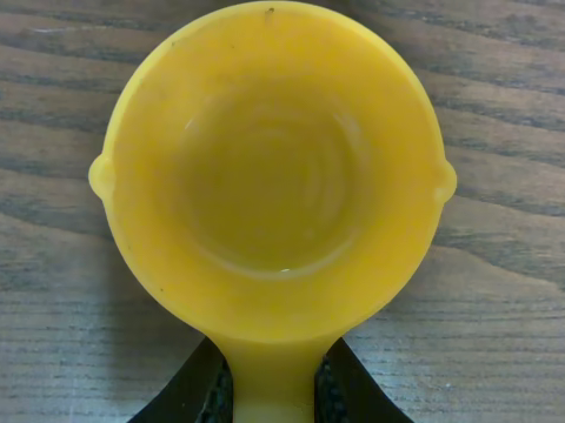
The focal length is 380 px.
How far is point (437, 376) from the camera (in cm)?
11.4
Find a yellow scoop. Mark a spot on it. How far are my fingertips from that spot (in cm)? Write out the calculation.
Where the fingertips would meet: pixel (273, 347), depth: about 9.5 cm
Yellow scoop: pixel (272, 174), depth: about 9.6 cm
Forward = object depth - fingertip depth = 9.6 - 9.5 = 0.1 cm
Right of the fingertips: about 0.0 cm
Down from the fingertips: about -4.3 cm
Distance = sqrt(forward^2 + right^2 + down^2) = sqrt(0.1^2 + 0.0^2 + (-4.3)^2) = 4.3 cm
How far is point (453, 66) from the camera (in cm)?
10.9
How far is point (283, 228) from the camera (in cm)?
9.7
